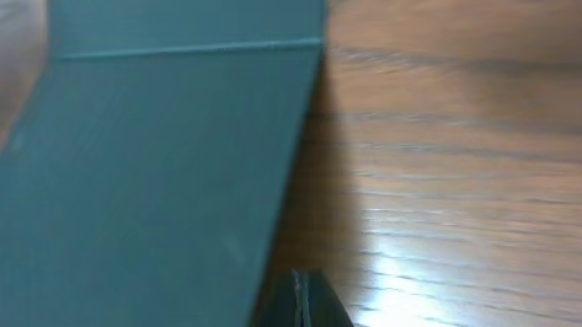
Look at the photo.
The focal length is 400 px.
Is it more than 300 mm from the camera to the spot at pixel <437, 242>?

no

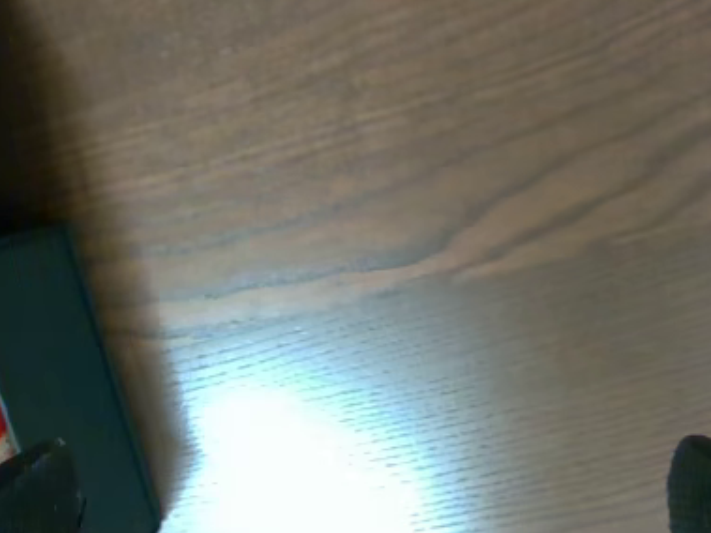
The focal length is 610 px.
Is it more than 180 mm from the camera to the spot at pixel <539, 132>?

yes

